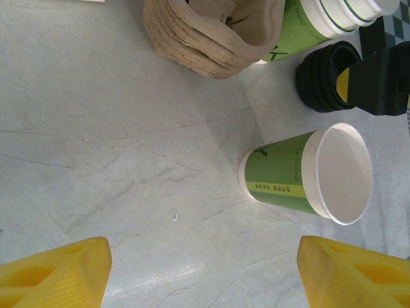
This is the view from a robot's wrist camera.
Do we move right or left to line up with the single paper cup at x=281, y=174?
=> The answer is right.
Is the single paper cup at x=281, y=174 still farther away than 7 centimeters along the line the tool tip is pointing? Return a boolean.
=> true
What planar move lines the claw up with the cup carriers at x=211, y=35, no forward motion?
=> Roughly 0.7 centimeters to the right and 7.0 centimeters up.
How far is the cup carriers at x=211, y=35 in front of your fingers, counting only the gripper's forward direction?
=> The cup carriers at x=211, y=35 are 13.2 centimeters ahead.
